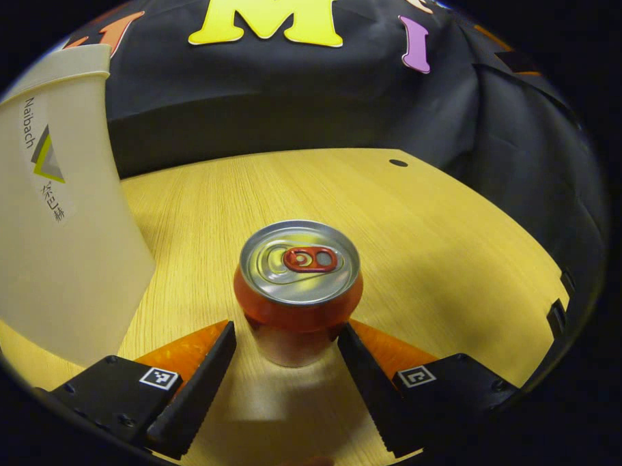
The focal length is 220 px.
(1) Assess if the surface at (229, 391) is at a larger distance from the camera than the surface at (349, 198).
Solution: no
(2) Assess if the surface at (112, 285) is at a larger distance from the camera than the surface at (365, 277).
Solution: no
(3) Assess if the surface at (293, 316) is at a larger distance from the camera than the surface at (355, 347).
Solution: no
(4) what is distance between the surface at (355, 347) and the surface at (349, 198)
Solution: approximately 0.271 m
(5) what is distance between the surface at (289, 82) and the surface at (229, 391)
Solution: approximately 0.552 m
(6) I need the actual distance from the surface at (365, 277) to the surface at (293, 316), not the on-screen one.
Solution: approximately 0.151 m
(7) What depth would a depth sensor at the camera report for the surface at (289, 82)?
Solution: approximately 0.358 m
